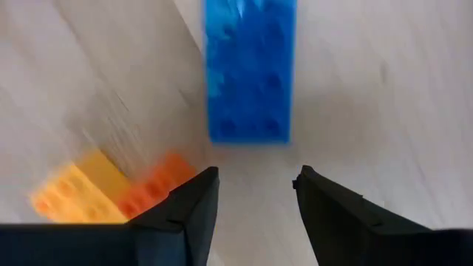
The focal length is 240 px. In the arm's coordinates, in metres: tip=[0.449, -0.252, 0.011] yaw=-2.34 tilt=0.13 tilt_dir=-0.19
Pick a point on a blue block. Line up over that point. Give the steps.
Blue block: at (250, 26)
Spot straight below the gripper: (260, 168)
Gap right in the picture ≈ -0.005 m
Gap up in the picture ≈ 0.060 m
Picture right, in the arm's axes = (cos(yaw), sin(yaw)) = (cos(-2.34), sin(-2.34)) = (-0.696, -0.718)
Picture up, in the arm's axes = (-sin(yaw), cos(yaw)) = (0.718, -0.696)
Move = gap right × picture right + gap up × picture up = -0.005 × (-0.696, -0.718) + 0.060 × (0.718, -0.696) = (0.047, -0.038) m
New position = tip + move = (0.449, -0.252) + (0.047, -0.038) = (0.496, -0.290) m
Length of the move = √(0.047² + (-0.038)²) = 0.060 m
Lined up to begin with (within 0.02 m)? 0.060 ≥ 0.02, so no
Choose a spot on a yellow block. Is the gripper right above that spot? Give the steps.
Yellow block: at (76, 196)
Spot straight below the gripper: (260, 168)
Gap right in the picture ≈ -0.081 m
Gap up in the picture ≈ -0.009 m
Picture right, in the arm's axes = (cos(yaw), sin(yaw)) = (cos(-2.34), sin(-2.34)) = (-0.696, -0.718)
Picture up, in the arm's axes = (-sin(yaw), cos(yaw)) = (0.718, -0.696)
Move = gap right × picture right + gap up × picture up = -0.081 × (-0.696, -0.718) + (-0.009) × (0.718, -0.696) = (0.050, 0.064) m
New position = tip + move = (0.449, -0.252) + (0.050, 0.064) = (0.499, -0.188) m
Length of the move = √(0.050² + 0.064²) = 0.081 m
Lined up (within 0.02 m)? 0.081 ≥ 0.02, so no
